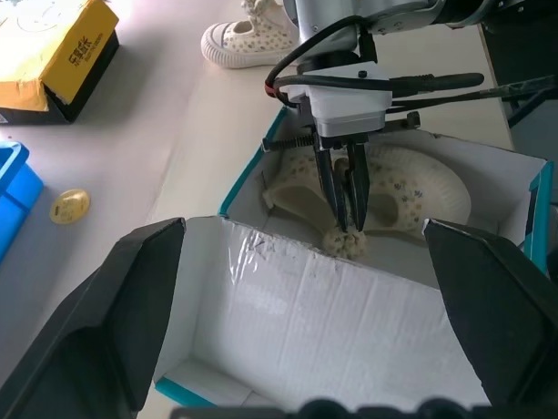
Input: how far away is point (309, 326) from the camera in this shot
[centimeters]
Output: 23.3
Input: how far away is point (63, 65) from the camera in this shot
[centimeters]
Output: 44.3
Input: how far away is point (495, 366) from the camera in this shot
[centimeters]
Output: 7.1
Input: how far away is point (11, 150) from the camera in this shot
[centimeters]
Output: 38.3
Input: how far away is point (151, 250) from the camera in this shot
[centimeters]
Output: 7.7
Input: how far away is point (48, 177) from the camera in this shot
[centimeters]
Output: 43.4
